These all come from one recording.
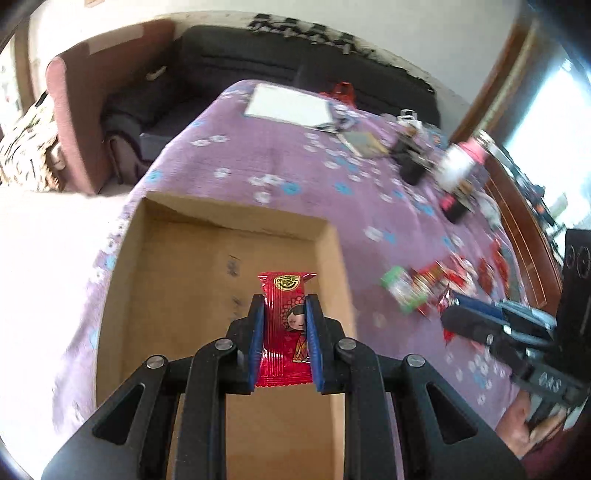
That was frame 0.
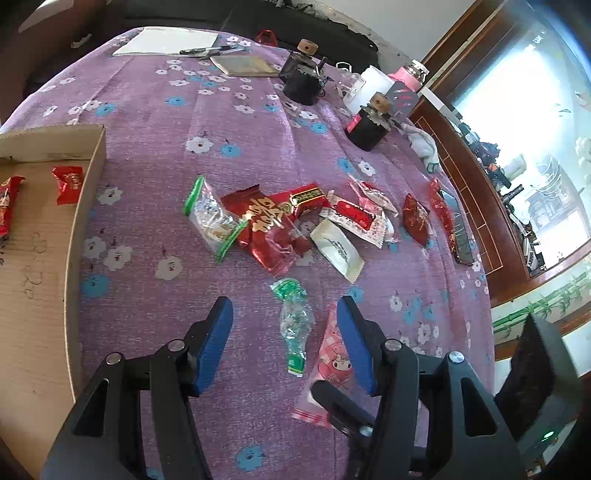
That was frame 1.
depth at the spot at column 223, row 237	14.2 centimeters
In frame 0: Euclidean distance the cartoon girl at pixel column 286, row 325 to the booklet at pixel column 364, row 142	45.7 centimeters
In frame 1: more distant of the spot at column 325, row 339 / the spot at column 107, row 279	the spot at column 325, row 339
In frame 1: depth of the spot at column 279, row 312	16.0 centimeters
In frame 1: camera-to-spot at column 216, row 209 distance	13.9 centimeters
